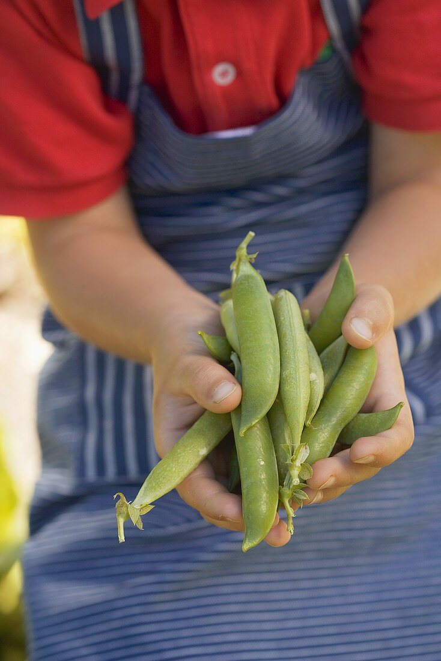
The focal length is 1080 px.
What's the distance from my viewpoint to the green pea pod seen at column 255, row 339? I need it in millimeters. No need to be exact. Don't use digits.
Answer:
Four hundred thirty millimetres.
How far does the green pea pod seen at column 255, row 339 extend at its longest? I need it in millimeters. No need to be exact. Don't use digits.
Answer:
Seventy-three millimetres.
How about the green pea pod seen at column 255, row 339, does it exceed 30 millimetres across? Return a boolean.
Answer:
False
